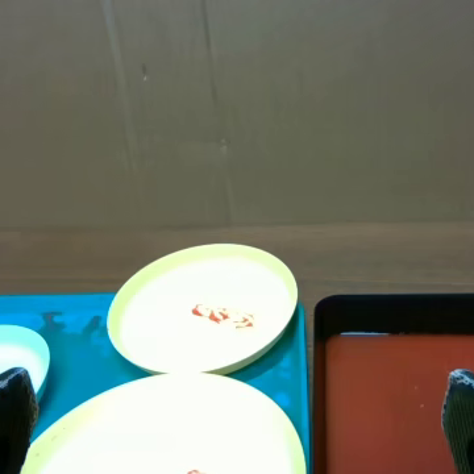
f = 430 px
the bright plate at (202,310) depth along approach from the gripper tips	28.7 cm
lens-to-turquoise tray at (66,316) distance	47.1 cm
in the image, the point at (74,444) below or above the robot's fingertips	below
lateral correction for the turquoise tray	left
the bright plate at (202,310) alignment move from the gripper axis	3.7 cm left, 17.5 cm down
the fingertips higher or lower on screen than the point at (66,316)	lower
